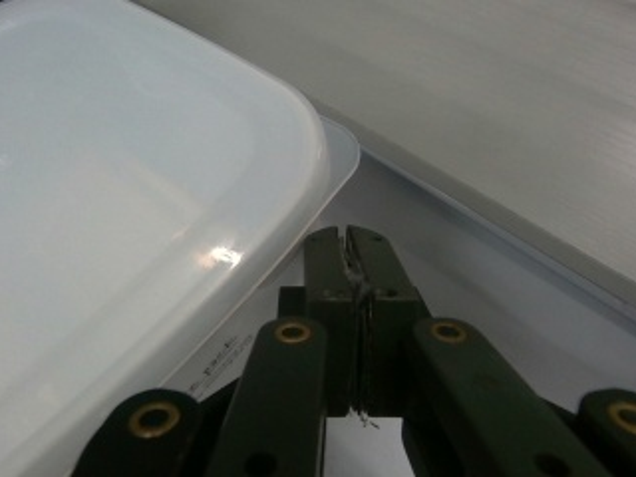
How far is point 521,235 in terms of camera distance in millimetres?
139

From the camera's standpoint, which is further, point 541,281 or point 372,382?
point 541,281

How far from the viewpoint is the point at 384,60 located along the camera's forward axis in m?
0.176

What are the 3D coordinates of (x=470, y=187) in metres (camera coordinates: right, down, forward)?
(0.050, -0.017, 0.143)

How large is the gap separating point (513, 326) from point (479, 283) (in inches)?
0.66

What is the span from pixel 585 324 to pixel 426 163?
0.230 ft

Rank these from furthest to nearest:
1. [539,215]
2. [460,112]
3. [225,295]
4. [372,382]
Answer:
[460,112], [539,215], [225,295], [372,382]

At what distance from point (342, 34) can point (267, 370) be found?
0.539 ft

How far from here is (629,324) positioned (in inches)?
5.18

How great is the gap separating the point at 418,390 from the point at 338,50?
150 millimetres

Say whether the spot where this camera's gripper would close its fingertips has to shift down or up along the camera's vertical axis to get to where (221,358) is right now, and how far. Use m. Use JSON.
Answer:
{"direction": "down", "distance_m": 0.027}

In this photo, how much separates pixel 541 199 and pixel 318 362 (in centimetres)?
10.7

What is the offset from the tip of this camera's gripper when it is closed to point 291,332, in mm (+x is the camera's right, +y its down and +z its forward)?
(-10, 10, -39)

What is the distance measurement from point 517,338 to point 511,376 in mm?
78

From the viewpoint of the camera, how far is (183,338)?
101 millimetres

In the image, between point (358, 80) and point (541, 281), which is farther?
point (358, 80)

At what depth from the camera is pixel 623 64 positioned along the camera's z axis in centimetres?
16.9

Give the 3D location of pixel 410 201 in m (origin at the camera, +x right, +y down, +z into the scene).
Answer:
(0.034, -0.013, 0.160)

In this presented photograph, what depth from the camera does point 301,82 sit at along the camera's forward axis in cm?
17.2

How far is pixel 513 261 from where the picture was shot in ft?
0.475

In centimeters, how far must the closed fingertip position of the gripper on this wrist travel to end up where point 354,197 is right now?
5.5

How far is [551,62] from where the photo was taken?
0.562 ft

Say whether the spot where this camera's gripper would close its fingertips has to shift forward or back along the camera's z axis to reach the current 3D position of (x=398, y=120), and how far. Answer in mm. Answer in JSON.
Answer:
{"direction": "forward", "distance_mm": 46}

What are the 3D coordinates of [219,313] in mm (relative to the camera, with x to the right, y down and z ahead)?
(-25, 19, 107)

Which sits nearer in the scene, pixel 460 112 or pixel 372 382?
pixel 372 382

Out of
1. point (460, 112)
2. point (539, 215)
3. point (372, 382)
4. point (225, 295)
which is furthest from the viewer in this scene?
point (460, 112)

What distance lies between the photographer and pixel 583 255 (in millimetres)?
129
